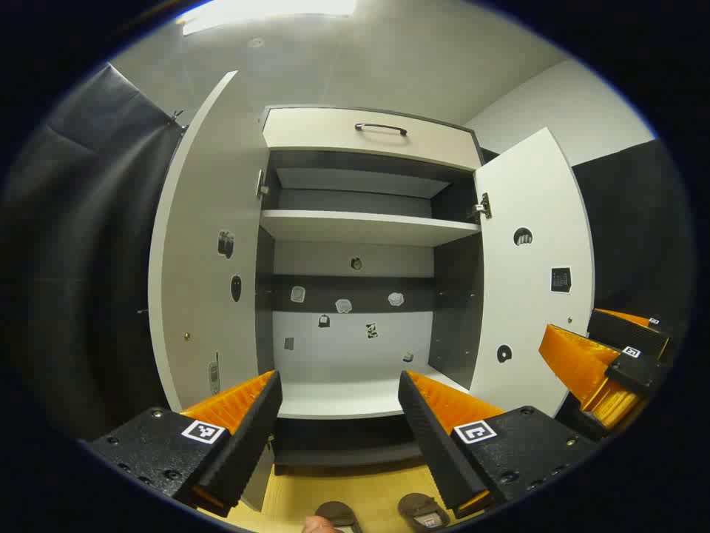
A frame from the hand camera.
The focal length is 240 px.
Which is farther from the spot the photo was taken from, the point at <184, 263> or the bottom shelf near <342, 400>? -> the bottom shelf near <342, 400>
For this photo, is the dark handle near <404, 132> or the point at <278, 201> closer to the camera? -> the dark handle near <404, 132>
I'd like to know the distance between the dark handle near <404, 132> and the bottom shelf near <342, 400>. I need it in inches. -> 26.9 in
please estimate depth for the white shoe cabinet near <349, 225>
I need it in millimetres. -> 463 mm
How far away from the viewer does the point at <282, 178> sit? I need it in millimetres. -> 556 mm
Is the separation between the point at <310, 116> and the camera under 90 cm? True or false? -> true
